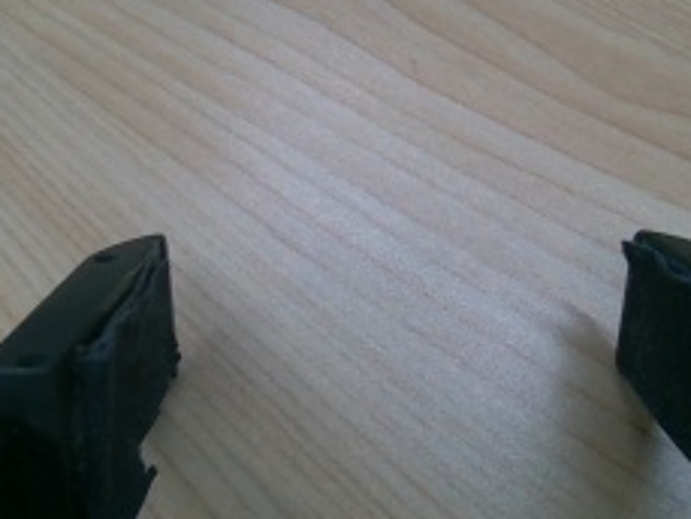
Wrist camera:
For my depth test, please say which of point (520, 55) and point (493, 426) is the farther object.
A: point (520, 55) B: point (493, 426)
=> A
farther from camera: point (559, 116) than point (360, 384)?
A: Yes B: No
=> A
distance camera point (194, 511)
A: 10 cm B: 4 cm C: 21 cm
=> A
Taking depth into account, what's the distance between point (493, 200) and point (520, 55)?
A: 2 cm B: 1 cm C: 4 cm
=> C
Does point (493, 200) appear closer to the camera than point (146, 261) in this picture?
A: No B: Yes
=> A
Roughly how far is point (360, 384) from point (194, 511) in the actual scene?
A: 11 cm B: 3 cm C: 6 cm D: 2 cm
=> B
